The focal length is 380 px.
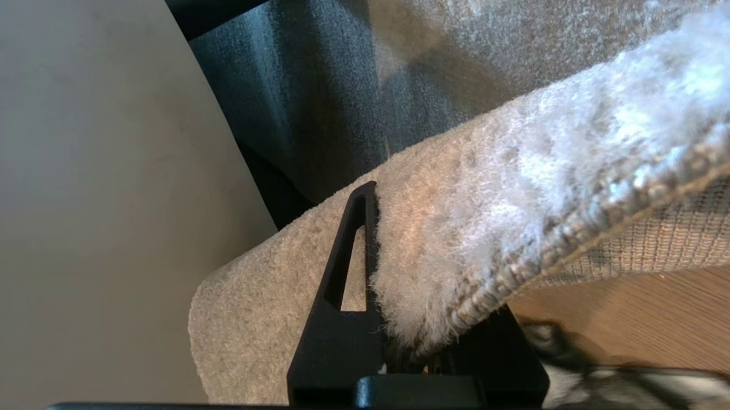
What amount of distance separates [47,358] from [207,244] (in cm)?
10.3

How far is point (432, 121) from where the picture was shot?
0.967 ft

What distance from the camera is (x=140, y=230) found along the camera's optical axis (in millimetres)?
221

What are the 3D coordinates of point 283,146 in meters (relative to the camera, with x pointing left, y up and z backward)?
(0.116, 0.084, -0.539)

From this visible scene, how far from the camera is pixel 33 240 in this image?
18.3 centimetres

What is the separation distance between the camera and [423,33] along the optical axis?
0.253 metres

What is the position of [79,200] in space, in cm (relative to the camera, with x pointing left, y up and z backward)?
(14.8, 0.2, -19.3)

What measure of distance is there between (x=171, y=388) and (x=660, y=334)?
0.368m

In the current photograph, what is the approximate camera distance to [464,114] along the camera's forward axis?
268mm

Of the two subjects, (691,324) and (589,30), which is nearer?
(589,30)

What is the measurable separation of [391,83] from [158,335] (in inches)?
9.94

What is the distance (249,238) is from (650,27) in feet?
0.901

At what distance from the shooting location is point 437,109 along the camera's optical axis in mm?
284

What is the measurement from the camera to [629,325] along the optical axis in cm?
29.7

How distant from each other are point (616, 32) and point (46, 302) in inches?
12.64

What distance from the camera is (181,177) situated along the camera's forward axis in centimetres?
23.0

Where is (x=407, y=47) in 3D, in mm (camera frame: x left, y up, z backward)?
(-31, 113, -269)

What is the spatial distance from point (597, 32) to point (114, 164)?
0.259m

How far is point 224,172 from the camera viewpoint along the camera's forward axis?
25.5cm

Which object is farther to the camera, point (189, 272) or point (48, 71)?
point (189, 272)

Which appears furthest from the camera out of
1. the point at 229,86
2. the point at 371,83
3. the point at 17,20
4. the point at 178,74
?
the point at 229,86

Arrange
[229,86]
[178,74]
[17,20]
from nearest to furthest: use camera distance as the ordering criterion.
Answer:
[17,20]
[178,74]
[229,86]

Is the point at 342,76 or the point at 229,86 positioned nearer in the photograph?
the point at 342,76
